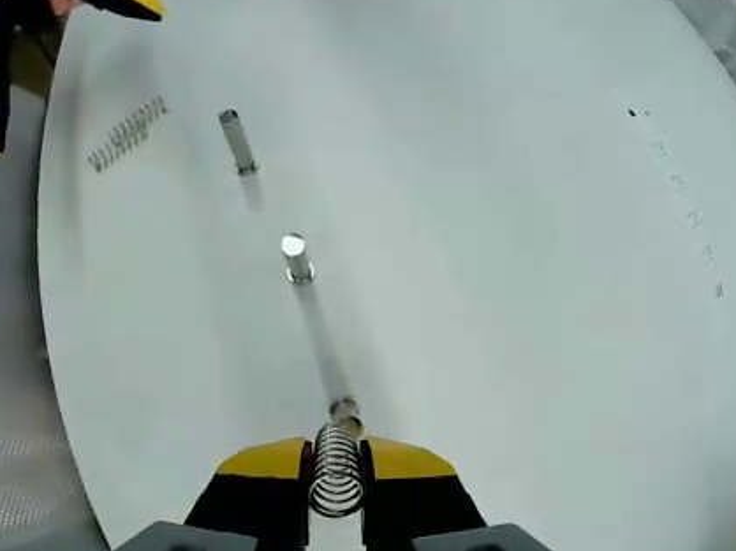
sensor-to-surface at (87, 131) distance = 23.4 centimetres
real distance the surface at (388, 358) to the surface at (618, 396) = 19.0 centimetres
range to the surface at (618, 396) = 23.0 centimetres
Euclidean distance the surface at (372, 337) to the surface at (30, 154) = 35.4 centimetres
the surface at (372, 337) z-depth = 22.0 centimetres
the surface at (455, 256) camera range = 23.9 centimetres
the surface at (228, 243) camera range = 22.4 centimetres
